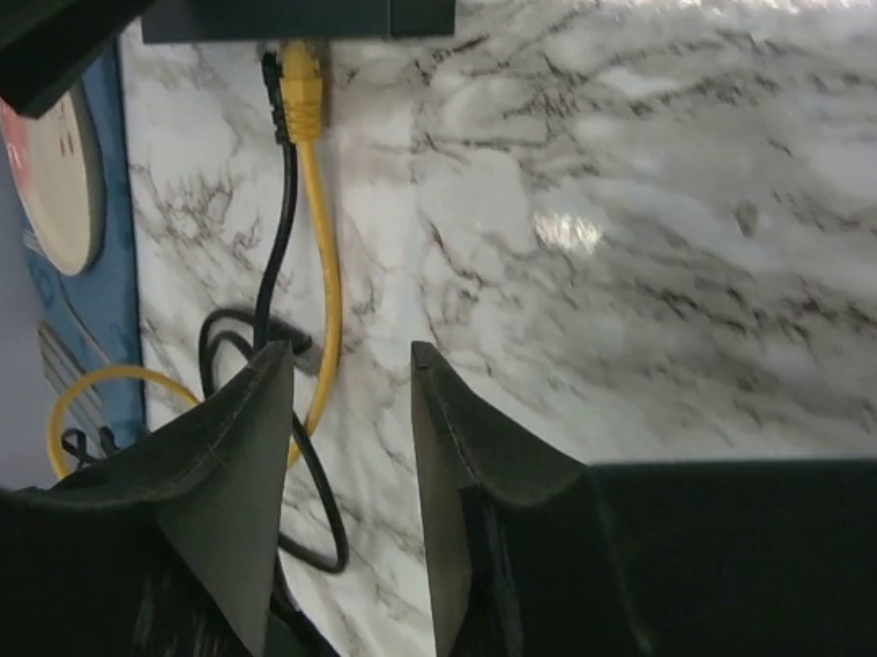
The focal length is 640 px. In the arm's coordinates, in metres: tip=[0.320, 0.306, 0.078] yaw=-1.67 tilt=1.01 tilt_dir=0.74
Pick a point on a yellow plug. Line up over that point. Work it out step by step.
Yellow plug: pixel (301, 72)
Where the gripper would land: (512, 301)
Offset right in the image: about -0.076 m
Offset up in the image: about 0.066 m
Image right, in the arm's axes = (cos(yaw), sin(yaw)) = (cos(-1.67), sin(-1.67)) = (-0.099, -0.995)
Image up, in the arm's axes = (-sin(yaw), cos(yaw)) = (0.995, -0.099)
Move = offset right * image right + offset up * image up = -0.076 * (-0.099, -0.995) + 0.066 * (0.995, -0.099) = (0.073, 0.069) m
Target = tip + move = (0.320, 0.306) + (0.073, 0.069) = (0.393, 0.375) m
Length of the move = sqrt(0.073^2 + 0.069^2) = 0.100 m
Lined up already (within 0.02 m)? 0.100 >= 0.02, so no
